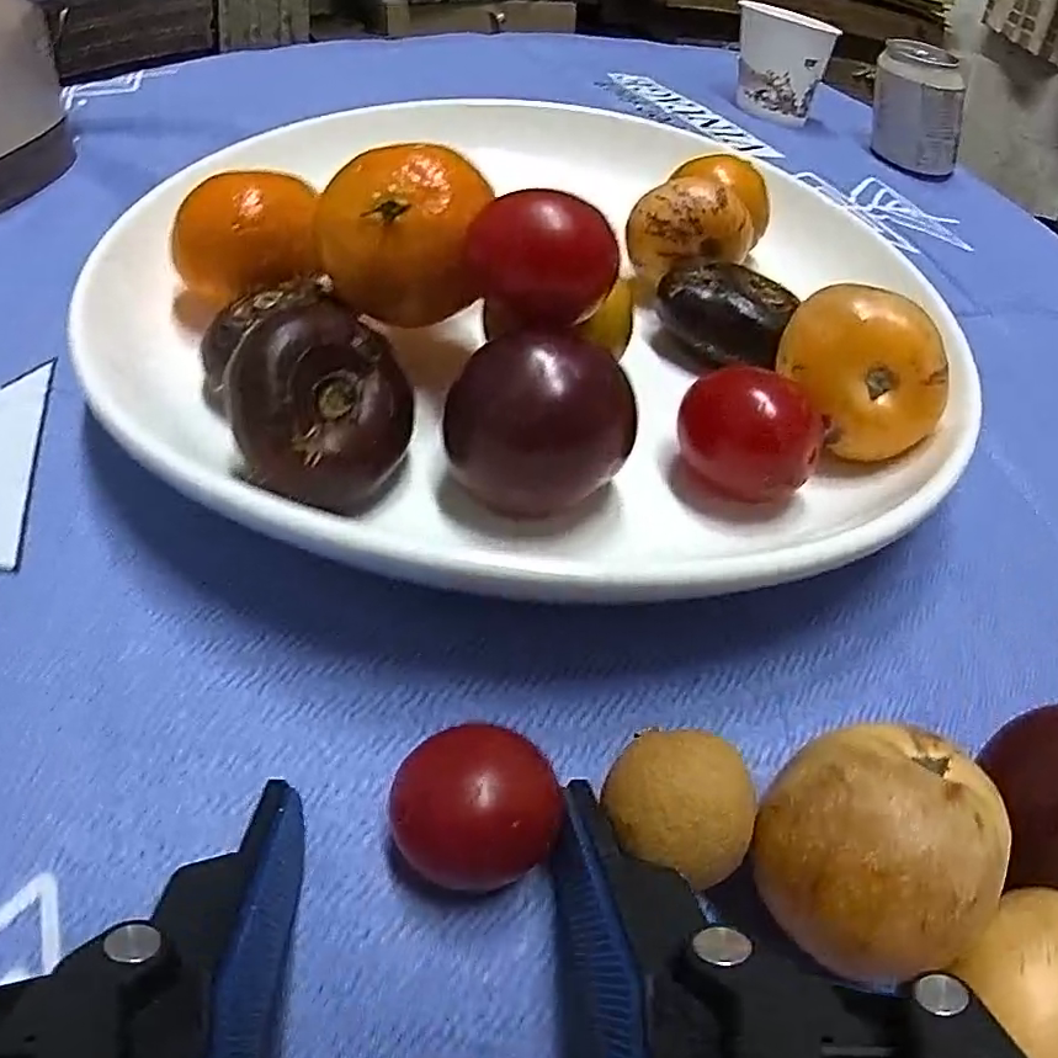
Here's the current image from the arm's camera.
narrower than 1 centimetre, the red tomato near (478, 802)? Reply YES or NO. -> NO.
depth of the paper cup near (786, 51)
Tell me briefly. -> Maybe 36 centimetres.
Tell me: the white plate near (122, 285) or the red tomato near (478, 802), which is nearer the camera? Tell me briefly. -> The red tomato, by the look of it.
